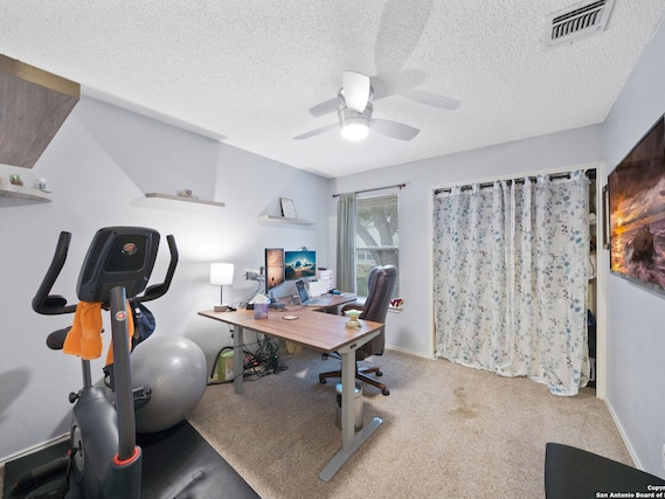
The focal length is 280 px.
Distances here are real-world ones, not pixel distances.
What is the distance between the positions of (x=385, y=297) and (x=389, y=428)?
996mm

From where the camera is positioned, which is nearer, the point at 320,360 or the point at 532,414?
the point at 532,414

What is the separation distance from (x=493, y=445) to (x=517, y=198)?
2.36 meters

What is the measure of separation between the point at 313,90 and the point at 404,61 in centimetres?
64

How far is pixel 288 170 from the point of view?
147 inches

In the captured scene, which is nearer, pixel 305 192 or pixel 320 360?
pixel 320 360

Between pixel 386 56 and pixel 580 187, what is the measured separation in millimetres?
2314

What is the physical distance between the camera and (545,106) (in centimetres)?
229

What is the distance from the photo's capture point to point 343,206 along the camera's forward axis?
4.09 metres

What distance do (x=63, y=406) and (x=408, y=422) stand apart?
2517 mm

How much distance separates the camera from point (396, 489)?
1558 mm

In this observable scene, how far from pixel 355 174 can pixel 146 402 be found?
11.6ft

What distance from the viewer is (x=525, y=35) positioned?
152 centimetres

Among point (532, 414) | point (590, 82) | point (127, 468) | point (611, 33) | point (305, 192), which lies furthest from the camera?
point (305, 192)

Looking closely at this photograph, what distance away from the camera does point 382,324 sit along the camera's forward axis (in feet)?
7.14

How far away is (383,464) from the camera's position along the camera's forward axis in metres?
1.73

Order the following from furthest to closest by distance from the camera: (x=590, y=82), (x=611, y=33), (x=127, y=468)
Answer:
(x=590, y=82) → (x=611, y=33) → (x=127, y=468)

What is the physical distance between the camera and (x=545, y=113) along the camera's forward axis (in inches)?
95.0

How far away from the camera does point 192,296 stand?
105 inches

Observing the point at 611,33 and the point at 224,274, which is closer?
the point at 611,33

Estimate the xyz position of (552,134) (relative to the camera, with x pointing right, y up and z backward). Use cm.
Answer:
(217, 113, -281)

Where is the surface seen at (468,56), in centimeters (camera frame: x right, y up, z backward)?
(80, 115, -168)

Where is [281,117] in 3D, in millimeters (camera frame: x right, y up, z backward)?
(-454, 1147, -2375)
